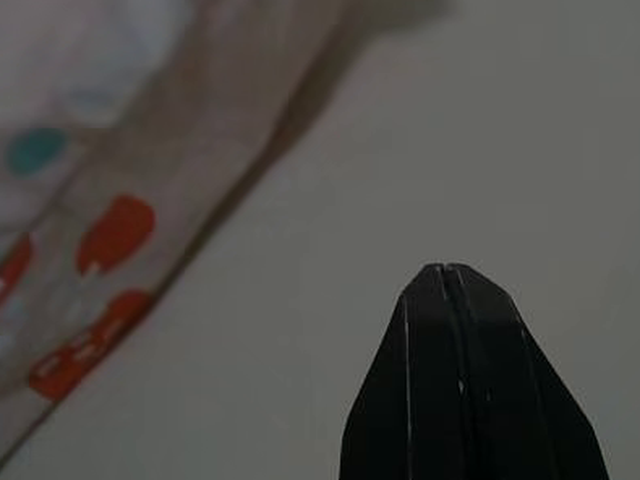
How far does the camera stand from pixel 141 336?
0.857 feet

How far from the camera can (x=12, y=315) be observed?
8.56 inches

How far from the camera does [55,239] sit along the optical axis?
218 millimetres

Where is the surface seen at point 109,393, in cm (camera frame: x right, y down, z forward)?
(-7.6, 5.5, 25.2)

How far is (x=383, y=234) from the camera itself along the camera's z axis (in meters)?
0.259

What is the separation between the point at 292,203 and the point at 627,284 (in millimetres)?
136

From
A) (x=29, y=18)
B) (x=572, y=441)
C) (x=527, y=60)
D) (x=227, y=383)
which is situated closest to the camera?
(x=572, y=441)

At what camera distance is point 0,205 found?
20.5cm

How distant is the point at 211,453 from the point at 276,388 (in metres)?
0.029

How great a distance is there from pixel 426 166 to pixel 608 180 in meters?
0.074

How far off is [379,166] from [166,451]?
0.449ft

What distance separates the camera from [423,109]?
29.4cm

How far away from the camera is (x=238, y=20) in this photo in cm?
22.2

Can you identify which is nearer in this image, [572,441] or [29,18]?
[572,441]

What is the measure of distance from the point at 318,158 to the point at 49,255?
0.118m

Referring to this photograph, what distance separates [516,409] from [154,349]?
0.202 meters

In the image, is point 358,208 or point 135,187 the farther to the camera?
point 358,208

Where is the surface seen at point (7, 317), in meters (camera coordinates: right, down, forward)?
(-0.096, 0.023, 0.216)

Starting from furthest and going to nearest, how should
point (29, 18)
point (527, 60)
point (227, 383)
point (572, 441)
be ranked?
point (527, 60) → point (227, 383) → point (29, 18) → point (572, 441)

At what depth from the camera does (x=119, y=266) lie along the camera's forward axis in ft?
0.786

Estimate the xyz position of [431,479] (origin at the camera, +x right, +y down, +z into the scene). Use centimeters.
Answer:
(1.2, 2.4, 6.8)

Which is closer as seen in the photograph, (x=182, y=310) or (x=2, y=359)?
(x=2, y=359)

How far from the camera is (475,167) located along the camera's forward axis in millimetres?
268
